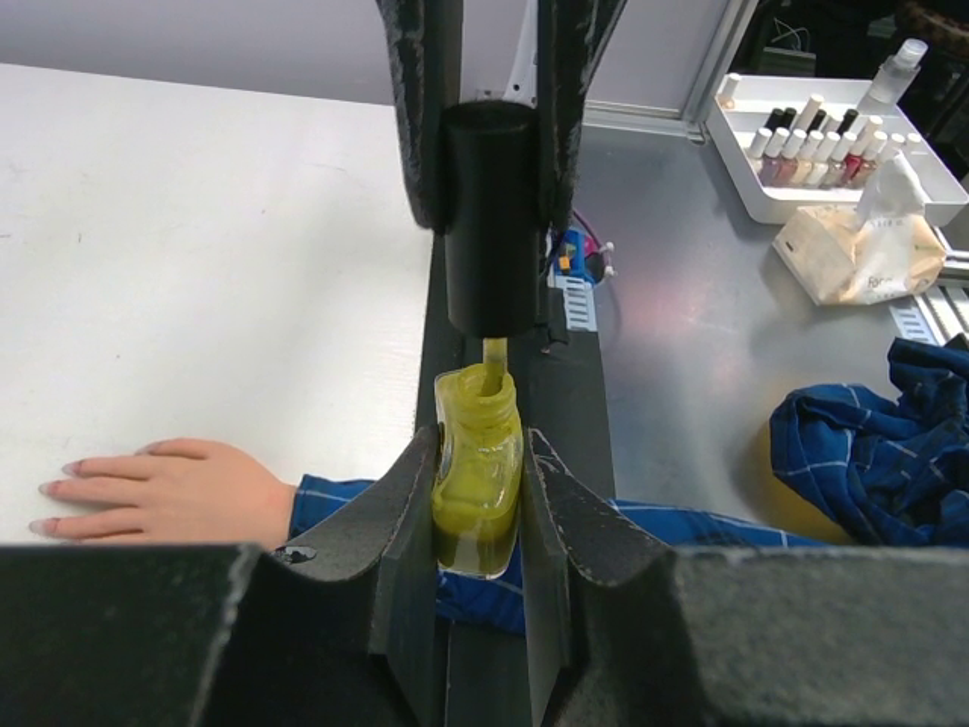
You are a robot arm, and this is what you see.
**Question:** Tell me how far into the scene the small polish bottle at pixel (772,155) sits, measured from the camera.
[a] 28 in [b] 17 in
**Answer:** [a]

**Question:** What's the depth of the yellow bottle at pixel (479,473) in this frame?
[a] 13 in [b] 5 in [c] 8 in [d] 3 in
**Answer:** [b]

